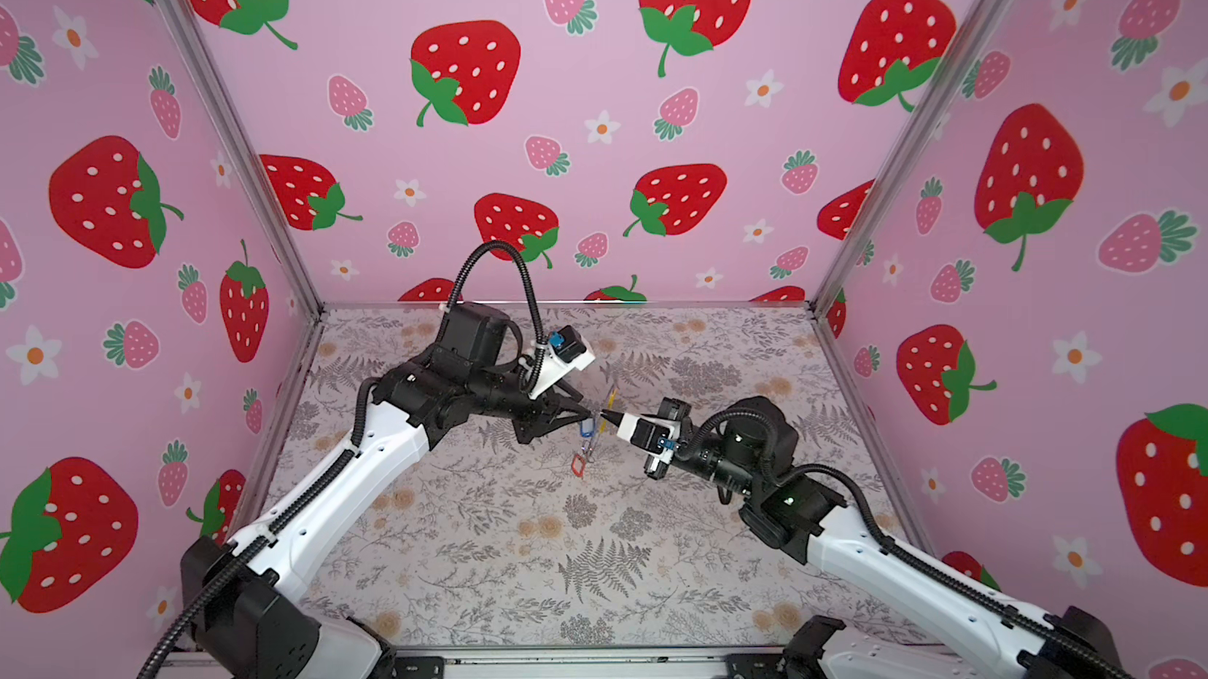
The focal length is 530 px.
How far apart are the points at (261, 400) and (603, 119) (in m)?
0.85
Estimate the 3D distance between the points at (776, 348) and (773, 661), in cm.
63.1
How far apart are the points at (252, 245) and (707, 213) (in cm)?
90.1
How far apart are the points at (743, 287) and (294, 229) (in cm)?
100.6
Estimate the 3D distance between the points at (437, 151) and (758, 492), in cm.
78.8
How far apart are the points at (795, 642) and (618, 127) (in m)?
0.85
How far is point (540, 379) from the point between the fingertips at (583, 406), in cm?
13.1
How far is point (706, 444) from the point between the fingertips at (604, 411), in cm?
14.0
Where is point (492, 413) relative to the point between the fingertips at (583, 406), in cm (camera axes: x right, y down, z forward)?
-11.5, 0.0, -8.4
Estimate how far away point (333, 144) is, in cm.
96.0
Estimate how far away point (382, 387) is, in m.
0.54
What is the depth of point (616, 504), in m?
0.93
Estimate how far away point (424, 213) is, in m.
1.09
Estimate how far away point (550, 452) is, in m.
1.00
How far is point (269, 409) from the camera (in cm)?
110.1
